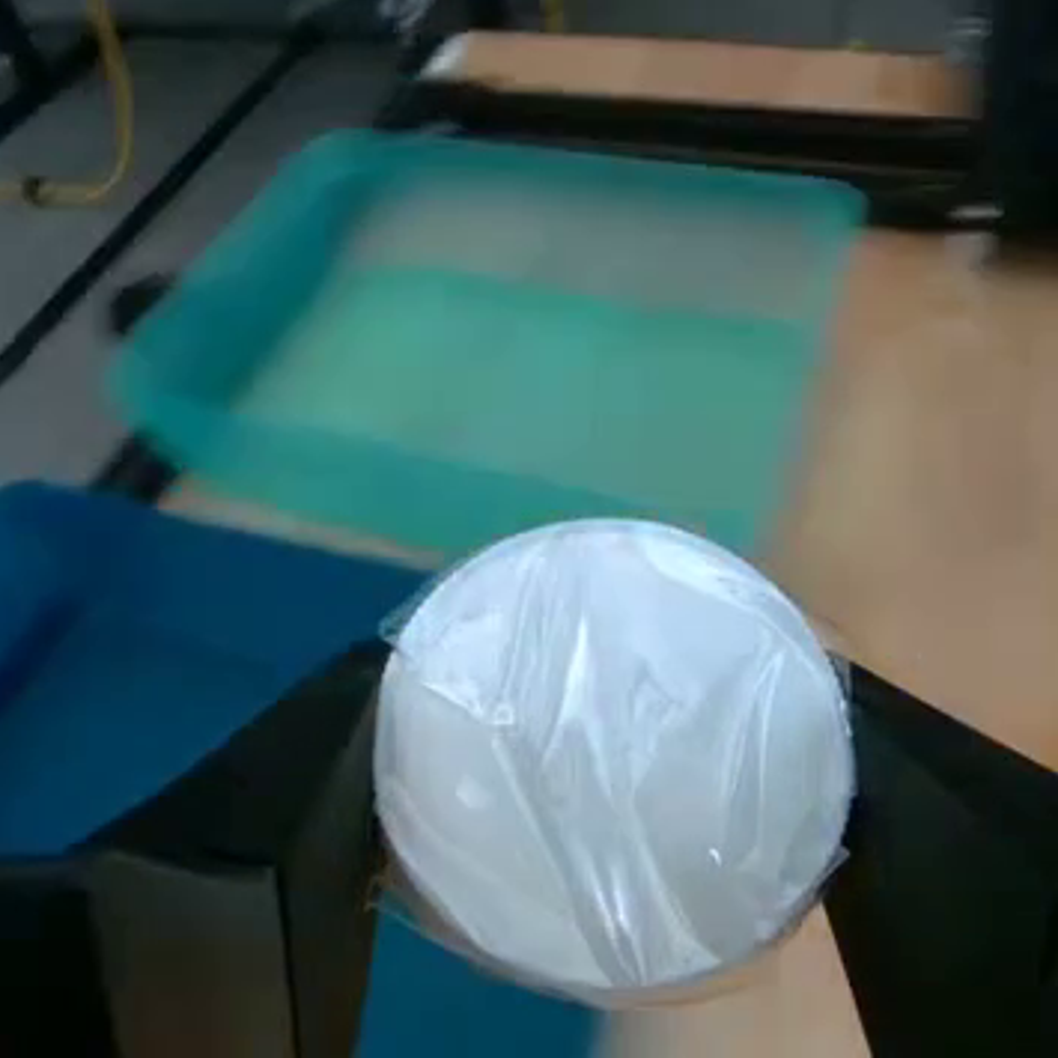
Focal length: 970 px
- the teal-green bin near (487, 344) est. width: 276 mm
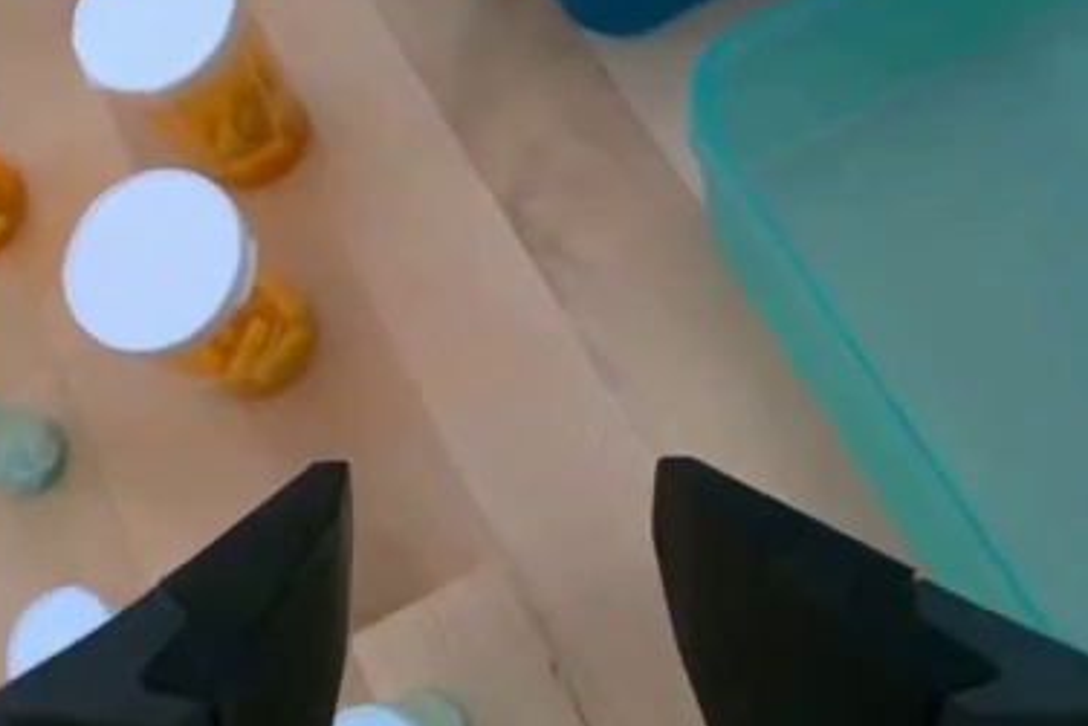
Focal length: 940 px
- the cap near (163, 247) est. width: 42 mm
